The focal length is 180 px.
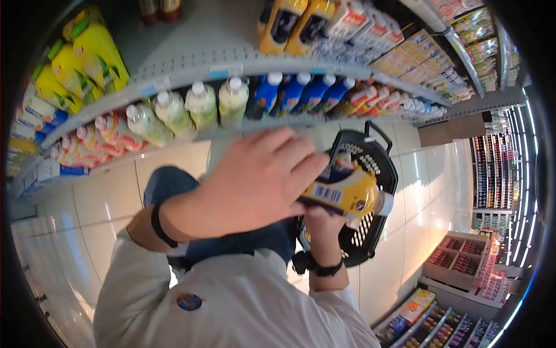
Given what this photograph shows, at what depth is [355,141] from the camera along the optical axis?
621 millimetres

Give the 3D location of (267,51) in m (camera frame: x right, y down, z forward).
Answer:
(-0.027, -0.310, 0.348)

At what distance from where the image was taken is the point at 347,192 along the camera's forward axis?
185 mm

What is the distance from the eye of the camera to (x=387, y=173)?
665mm

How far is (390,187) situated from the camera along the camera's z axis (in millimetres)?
663

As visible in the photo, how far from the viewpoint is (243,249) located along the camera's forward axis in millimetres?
475

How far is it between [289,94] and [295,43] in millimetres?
205

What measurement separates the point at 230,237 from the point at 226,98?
39.0 centimetres

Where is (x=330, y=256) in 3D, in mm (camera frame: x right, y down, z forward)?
(95, 139, 297)

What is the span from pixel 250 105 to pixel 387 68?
1.711ft

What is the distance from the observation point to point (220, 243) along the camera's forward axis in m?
0.47

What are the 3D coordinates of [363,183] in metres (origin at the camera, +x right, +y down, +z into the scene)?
(0.097, 0.003, 0.188)

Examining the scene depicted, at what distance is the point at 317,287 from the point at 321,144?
32.97 inches

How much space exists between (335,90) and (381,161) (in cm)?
35.1

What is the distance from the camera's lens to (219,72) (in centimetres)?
34.3

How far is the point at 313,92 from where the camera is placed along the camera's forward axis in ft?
1.84

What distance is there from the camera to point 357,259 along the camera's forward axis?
2.044ft
